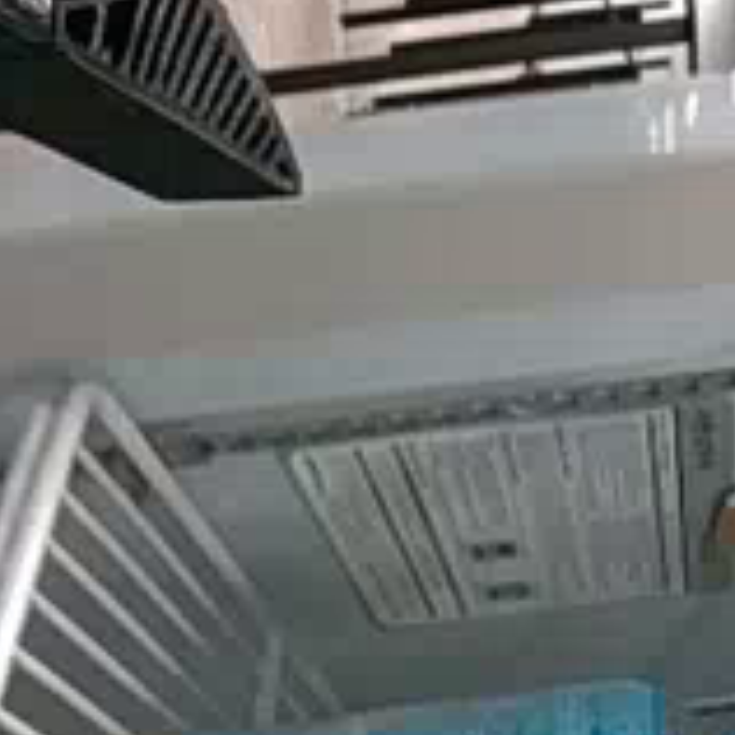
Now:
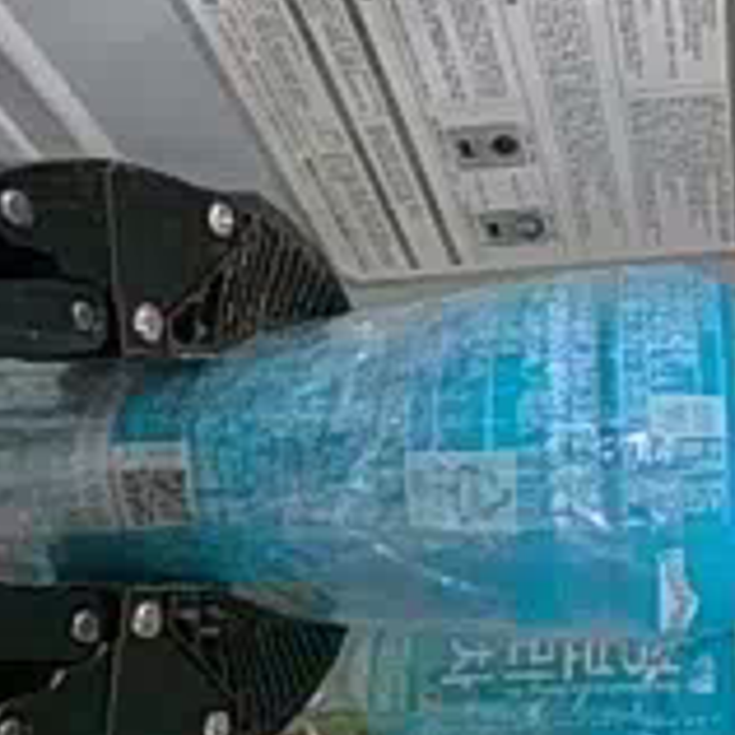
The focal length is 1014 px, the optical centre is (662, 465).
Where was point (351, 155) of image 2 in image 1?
[399, 560]
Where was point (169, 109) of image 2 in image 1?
[280, 543]
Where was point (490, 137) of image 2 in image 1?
[496, 545]
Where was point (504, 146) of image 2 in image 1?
[505, 550]
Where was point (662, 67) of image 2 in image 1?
[612, 507]
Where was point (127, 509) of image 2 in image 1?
out of view
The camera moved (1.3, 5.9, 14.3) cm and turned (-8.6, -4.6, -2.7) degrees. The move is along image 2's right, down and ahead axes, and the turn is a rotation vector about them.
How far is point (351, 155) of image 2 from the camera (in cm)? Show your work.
Match in image 1: (399, 560)
Lens distortion: small
Without the rotation = (399, 560) rotated by (8.6, 4.6, 2.7) degrees = (484, 397)
Disparity in y = 397 − 155 = 242 px
Pixels from centre = 397 − 465 = -68 px
Depth = (focal length × move down − pixels from centre × move ahead) ÷ disparity = (1014 × 5.9 − (-68) × 14.3) ÷ 242 = (5982.6 − (-972.4)) ÷ 242 = 6955 ÷ 242 = 28.7 cm
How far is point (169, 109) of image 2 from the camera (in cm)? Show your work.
Match in image 1: (280, 543)
Lens distortion: small
Without the rotation = (280, 543) rotated by (8.6, 4.6, 2.7) degrees = (371, 375)
Disparity in y = 375 − 109 = 266 px
Pixels from centre = 375 − 465 = -90 px
Depth = (focal length × move down − pixels from centre × move ahead) ÷ disparity = (1014 × 5.9 − (-90) × 14.3) ÷ 266 = (5982.6 − (-1287)) ÷ 266 = 7269.6 ÷ 266 = 27.3 cm
